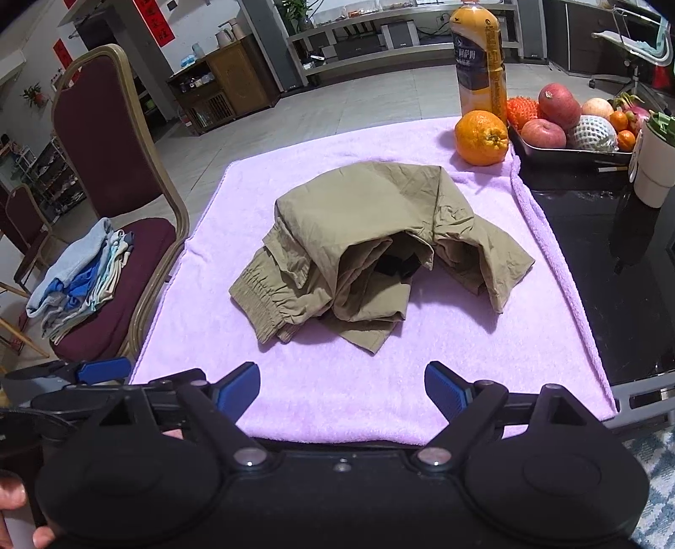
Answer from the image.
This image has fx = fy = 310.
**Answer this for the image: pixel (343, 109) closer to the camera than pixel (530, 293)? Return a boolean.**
false

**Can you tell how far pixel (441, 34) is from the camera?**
about 63.3 inches

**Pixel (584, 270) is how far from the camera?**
about 12.2 inches

